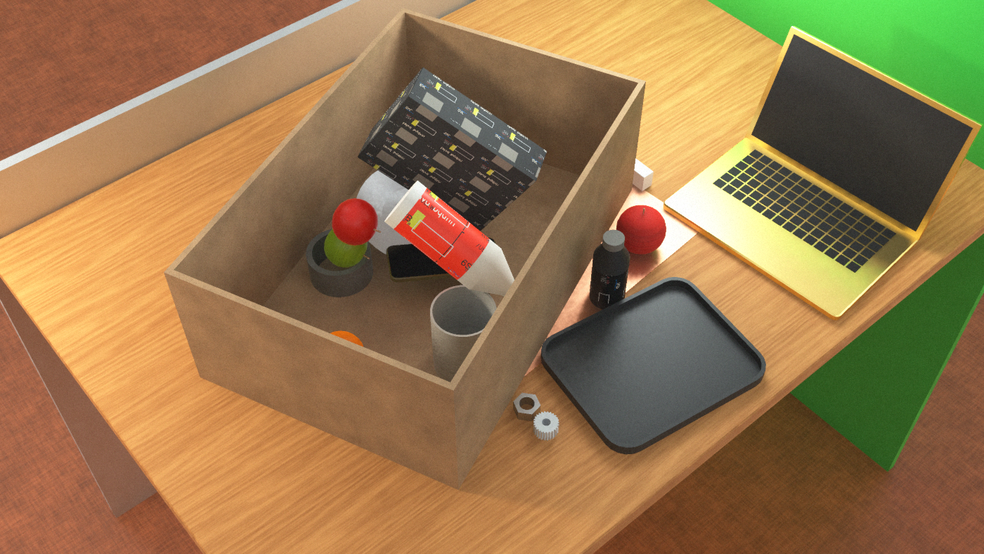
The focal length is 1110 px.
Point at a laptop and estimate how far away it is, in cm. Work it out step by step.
Position in the image: (829, 176)
Endpoints: (758, 271), (887, 74)
Apparent span = √((887 - 758)² + (271 - 74)²) = 235 px
Physical span ≈ 34.7 cm
Depth = focal length × physical span / apparent span = 1110 × 34.7 / 235 = 163.9 cm
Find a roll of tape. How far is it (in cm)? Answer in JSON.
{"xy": [339, 278], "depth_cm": 158.6}
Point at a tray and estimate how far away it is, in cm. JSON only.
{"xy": [651, 364], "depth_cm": 153.6}
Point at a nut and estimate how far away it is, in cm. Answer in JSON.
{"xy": [526, 401], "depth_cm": 149.3}
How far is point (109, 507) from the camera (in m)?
2.31
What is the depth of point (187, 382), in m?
1.52
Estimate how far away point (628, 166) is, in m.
1.68
